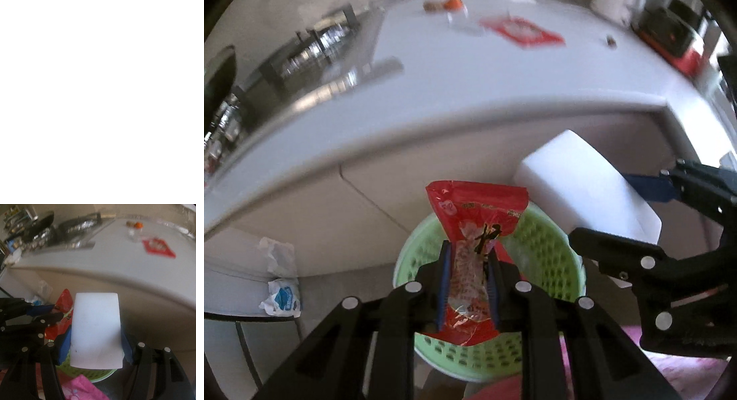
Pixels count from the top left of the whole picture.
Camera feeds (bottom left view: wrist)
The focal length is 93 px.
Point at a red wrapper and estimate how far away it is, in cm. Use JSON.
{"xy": [64, 300], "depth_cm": 16.8}
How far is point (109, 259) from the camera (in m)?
0.185
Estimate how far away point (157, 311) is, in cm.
19.9
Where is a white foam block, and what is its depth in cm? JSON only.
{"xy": [96, 329], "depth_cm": 10.4}
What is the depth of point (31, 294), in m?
1.151
